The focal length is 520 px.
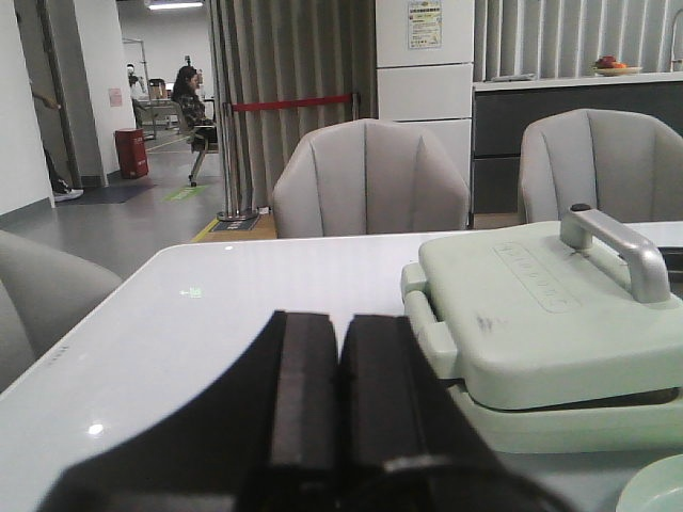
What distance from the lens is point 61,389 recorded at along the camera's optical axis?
51.3 cm

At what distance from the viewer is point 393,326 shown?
10.8cm

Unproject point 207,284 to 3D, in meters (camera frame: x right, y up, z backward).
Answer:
(-0.197, -0.076, -0.767)

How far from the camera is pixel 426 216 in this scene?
134.3 cm

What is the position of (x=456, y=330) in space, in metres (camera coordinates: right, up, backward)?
(0.085, -0.073, -0.392)

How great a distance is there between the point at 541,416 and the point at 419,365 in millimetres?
287

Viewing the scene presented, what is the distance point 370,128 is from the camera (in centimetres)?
140.3

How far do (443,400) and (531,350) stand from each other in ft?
0.943

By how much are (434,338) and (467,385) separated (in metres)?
0.048

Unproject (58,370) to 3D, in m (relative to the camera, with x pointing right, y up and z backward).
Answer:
(-0.296, -0.144, -0.550)

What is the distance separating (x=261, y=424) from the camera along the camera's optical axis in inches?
2.88

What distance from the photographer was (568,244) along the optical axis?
19.15 inches

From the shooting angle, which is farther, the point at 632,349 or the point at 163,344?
the point at 163,344

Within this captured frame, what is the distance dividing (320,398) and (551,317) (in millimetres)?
333

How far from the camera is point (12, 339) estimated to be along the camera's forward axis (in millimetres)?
682

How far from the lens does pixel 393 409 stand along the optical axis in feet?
0.260

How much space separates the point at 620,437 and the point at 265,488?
35.8 cm

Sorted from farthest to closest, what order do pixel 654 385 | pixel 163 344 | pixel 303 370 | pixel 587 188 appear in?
pixel 587 188, pixel 163 344, pixel 654 385, pixel 303 370

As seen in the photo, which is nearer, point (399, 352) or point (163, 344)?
point (399, 352)

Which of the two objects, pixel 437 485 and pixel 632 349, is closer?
pixel 437 485

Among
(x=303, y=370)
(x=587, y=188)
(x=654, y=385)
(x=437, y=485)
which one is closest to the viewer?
(x=437, y=485)

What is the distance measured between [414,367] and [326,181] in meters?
1.298

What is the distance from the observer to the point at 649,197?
4.409 feet
